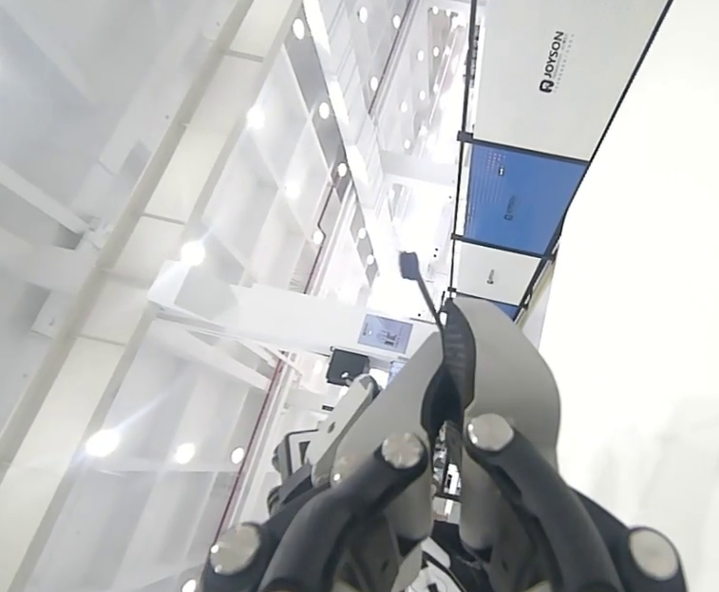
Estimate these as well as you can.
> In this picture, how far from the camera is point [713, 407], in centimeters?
15.8 cm.
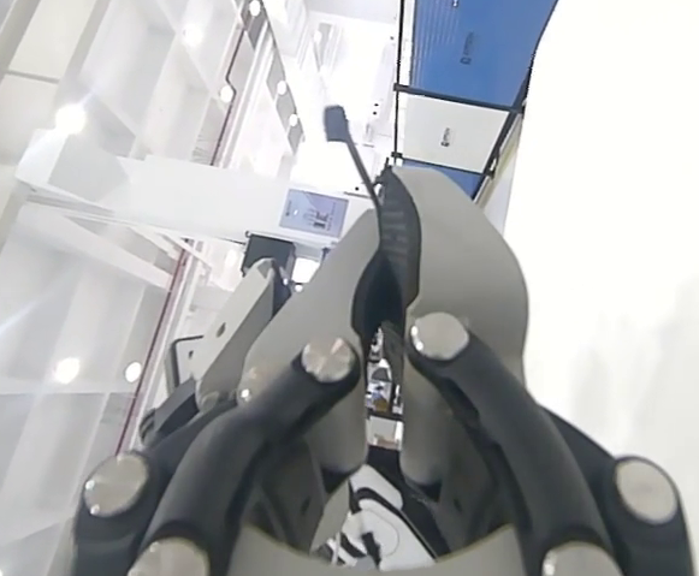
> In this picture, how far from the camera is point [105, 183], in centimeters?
365.4 cm.
